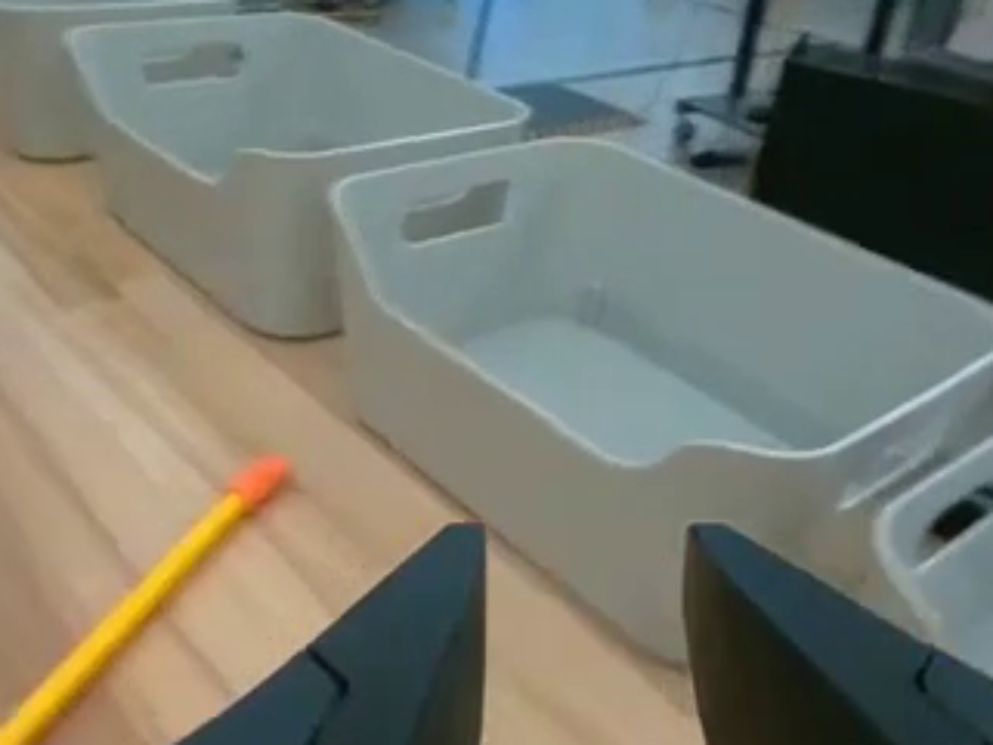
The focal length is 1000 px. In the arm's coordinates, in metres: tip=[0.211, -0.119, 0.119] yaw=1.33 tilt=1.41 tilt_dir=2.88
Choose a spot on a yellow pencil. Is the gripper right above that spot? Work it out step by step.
Yellow pencil: at (7, 743)
Going straight down, the gripper lands: below the picture
Error right in the picture: about -0.114 m
Error up in the picture: about 0.073 m
Picture right, in the arm's axes = (cos(yaw), sin(yaw)) = (cos(1.33), sin(1.33)) = (0.238, 0.971)
Picture up, in the arm's axes = (-sin(yaw), cos(yaw)) = (-0.971, 0.238)
Move = error right * picture right + error up * picture up = -0.114 * (0.238, 0.971) + 0.073 * (-0.971, 0.238) = (-0.098, -0.093) m
New position = tip + move = (0.211, -0.119) + (-0.098, -0.093) = (0.113, -0.212) m
Distance to move = sqrt((-0.098)^2 + (-0.093)^2) = 0.135 m
Lined up (within 0.02 m)? 0.135 >= 0.02, so no
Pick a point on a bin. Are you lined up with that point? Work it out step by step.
Bin: at (648, 366)
Going straight down, the gripper lands: below the picture
Error right in the picture: about 0.061 m
Error up in the picture: about 0.279 m
Picture right, in the arm's axes = (cos(yaw), sin(yaw)) = (cos(1.33), sin(1.33)) = (0.238, 0.971)
Picture up, in the arm's axes = (-sin(yaw), cos(yaw)) = (-0.971, 0.238)
Move = error right * picture right + error up * picture up = 0.061 * (0.238, 0.971) + 0.279 * (-0.971, 0.238) = (-0.256, 0.126) m
New position = tip + move = (0.211, -0.119) + (-0.256, 0.126) = (-0.045, 0.007) m
Distance to move = sqrt((-0.256)^2 + 0.126^2) = 0.285 m
Lined up (within 0.02 m)? 0.285 >= 0.02, so no
